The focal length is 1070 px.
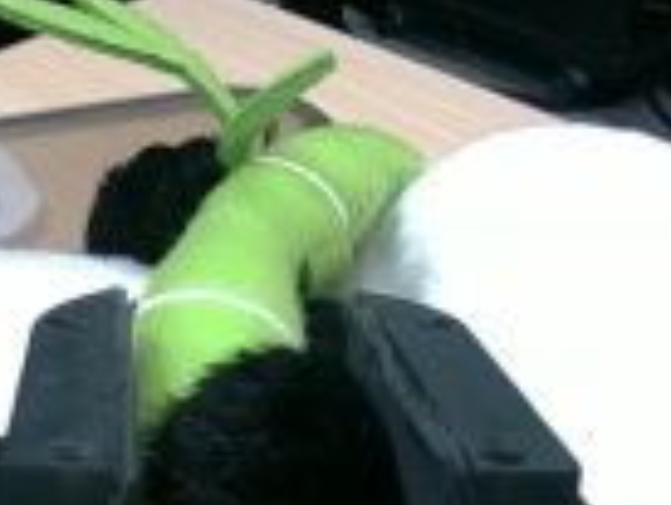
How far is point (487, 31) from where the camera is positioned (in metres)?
2.014

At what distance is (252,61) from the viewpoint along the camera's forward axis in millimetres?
700

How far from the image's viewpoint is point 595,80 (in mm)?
1992

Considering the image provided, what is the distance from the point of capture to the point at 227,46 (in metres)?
0.712

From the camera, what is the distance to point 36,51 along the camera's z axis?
69.9 cm

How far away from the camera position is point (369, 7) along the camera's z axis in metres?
2.055

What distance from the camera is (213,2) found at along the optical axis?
772 millimetres

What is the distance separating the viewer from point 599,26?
193.5 cm
